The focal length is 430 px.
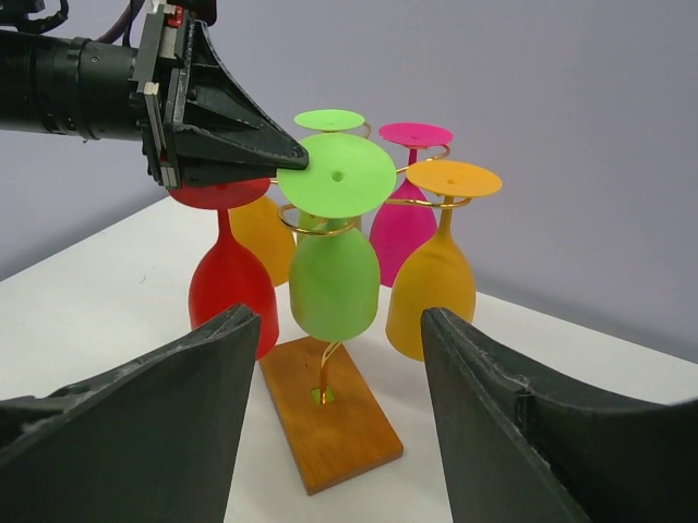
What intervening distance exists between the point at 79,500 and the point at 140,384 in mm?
21

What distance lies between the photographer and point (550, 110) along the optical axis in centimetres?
59.4

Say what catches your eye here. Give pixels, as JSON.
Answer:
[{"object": "light green wine glass", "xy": [333, 282]}]

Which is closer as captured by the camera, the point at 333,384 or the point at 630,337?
the point at 333,384

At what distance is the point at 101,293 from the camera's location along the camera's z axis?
28.41 inches

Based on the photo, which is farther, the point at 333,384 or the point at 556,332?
the point at 556,332

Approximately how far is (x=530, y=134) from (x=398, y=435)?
46.1cm

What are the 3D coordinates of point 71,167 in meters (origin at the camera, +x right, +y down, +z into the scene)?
(-0.536, -0.178, 0.827)

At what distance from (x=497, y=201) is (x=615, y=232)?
0.583ft

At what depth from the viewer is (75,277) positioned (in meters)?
0.756

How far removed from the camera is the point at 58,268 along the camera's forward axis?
0.776 meters

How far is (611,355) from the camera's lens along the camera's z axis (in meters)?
0.652

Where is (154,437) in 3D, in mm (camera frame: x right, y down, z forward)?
(-31, 29, 69)

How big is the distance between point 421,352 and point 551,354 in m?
0.369

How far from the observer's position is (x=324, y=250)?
33.7cm

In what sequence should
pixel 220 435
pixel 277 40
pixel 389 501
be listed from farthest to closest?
1. pixel 277 40
2. pixel 389 501
3. pixel 220 435

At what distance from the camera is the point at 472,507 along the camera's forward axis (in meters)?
0.093

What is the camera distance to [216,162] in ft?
0.872
